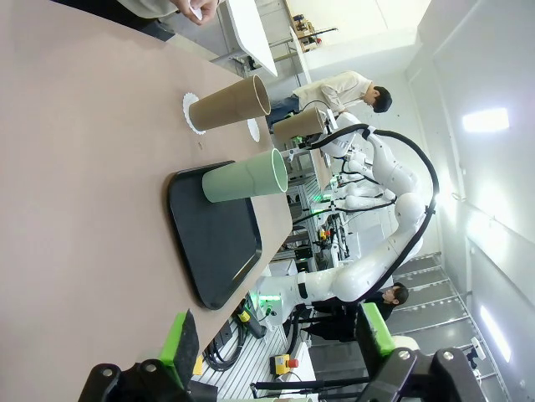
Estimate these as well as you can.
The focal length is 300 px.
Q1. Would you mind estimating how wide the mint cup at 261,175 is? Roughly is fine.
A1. 7cm

